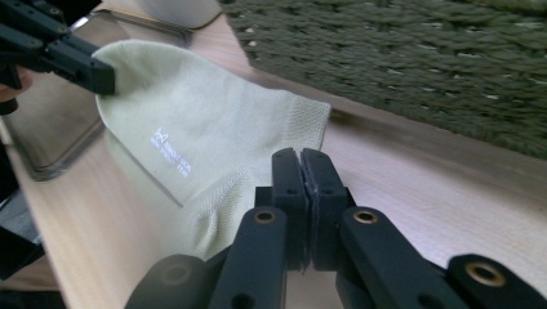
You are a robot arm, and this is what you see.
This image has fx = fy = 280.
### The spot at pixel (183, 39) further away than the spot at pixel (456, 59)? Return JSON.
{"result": true}

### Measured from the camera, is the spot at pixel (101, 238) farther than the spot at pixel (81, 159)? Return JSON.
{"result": false}

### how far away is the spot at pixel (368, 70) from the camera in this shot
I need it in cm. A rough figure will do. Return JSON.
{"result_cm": 14}

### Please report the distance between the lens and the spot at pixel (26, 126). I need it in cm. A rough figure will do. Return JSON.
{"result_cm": 31}

